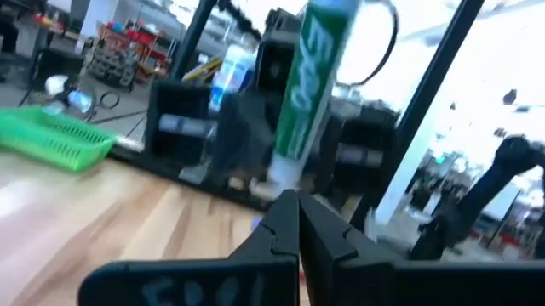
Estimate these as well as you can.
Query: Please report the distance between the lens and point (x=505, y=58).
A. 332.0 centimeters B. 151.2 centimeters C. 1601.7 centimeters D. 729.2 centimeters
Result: A. 332.0 centimeters
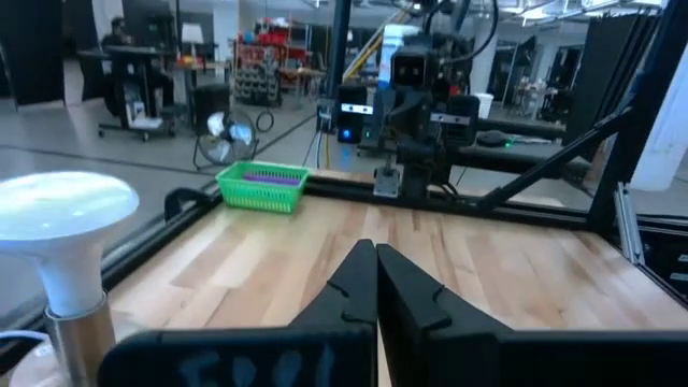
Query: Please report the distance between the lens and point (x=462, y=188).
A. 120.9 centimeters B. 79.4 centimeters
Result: B. 79.4 centimeters
